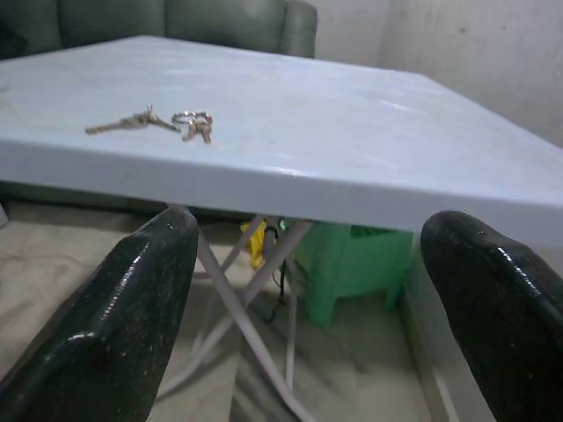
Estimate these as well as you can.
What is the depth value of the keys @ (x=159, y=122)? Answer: about 0.358m
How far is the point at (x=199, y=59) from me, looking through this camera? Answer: about 0.767m
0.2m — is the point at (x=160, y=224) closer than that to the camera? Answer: yes
